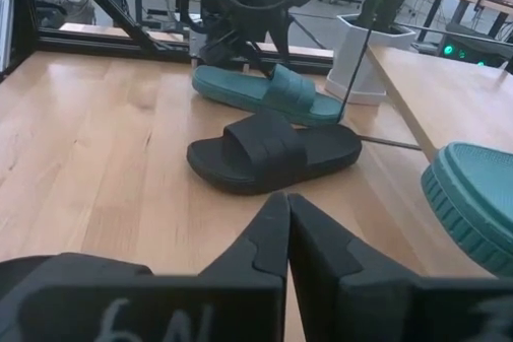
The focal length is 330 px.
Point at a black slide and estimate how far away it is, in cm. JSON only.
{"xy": [266, 155], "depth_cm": 37.5}
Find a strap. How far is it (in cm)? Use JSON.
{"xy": [291, 93], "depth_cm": 52.4}
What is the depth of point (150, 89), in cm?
56.4
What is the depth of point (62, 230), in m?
0.31
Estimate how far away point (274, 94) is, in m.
0.53
